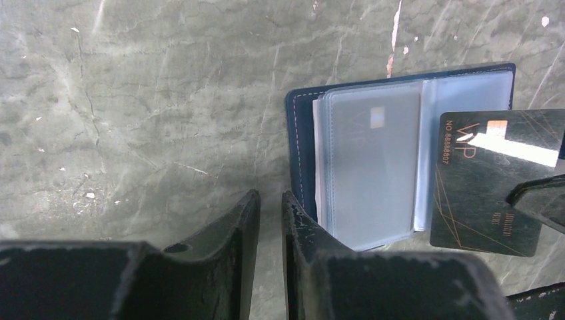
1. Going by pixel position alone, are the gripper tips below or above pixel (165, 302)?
above
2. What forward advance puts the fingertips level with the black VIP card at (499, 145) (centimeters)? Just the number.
2.1
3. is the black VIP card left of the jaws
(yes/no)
no
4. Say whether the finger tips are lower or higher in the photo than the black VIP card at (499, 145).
lower
